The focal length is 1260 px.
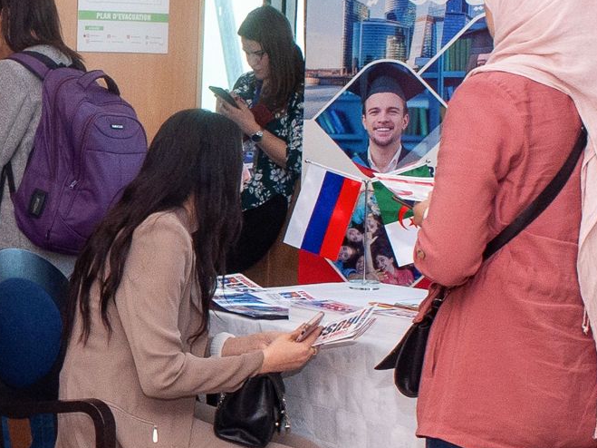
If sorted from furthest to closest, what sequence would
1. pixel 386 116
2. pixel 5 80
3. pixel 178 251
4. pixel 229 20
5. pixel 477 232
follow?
pixel 229 20 → pixel 386 116 → pixel 5 80 → pixel 178 251 → pixel 477 232

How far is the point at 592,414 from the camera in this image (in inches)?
67.4

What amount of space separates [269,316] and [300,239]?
1.23 ft

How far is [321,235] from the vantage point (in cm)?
296

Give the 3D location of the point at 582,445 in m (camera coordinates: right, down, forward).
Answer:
(0.38, 0.30, 1.71)

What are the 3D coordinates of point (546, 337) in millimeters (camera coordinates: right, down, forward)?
(327, 150, 1683)

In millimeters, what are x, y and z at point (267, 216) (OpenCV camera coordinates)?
(-111, -28, 4544)

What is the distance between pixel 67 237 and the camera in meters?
2.98

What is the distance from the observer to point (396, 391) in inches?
91.9

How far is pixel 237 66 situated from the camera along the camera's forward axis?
655 cm

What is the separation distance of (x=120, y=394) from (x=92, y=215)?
725 millimetres

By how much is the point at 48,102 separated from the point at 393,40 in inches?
56.2

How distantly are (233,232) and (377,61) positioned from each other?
181 centimetres

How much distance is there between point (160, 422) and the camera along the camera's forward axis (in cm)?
236

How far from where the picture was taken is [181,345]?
2.32 meters

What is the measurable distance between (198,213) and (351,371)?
42 centimetres

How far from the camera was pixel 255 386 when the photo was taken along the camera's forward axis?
7.80 ft

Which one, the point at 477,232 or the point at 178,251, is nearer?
the point at 477,232

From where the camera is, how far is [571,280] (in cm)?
169

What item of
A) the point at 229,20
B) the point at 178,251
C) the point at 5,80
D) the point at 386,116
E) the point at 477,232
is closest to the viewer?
the point at 477,232

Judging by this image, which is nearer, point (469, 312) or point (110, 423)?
point (469, 312)

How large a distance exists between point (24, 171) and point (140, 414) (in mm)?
953

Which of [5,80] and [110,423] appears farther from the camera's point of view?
[5,80]
